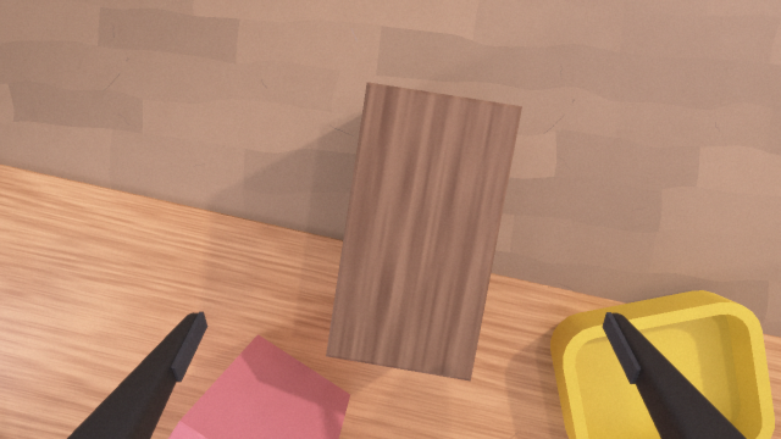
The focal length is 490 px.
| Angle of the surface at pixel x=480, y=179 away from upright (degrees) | 90 |
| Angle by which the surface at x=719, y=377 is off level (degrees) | 0 |
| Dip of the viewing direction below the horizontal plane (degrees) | 83 |
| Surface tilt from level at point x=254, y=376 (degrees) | 90 |
